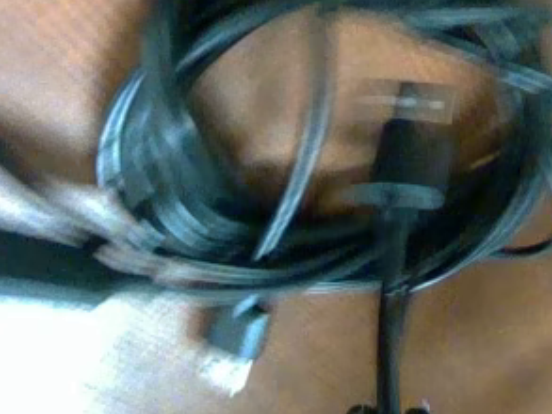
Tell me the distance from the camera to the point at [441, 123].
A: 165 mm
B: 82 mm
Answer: A
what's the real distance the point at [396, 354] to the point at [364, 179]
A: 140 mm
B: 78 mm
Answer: B
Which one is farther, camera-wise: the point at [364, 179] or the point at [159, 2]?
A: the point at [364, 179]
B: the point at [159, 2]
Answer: A
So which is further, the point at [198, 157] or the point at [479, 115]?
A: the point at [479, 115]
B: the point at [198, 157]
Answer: A
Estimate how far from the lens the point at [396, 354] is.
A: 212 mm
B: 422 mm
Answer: A
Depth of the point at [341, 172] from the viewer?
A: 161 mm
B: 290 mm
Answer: A
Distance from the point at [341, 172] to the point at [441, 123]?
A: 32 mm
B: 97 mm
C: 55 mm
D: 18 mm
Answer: A
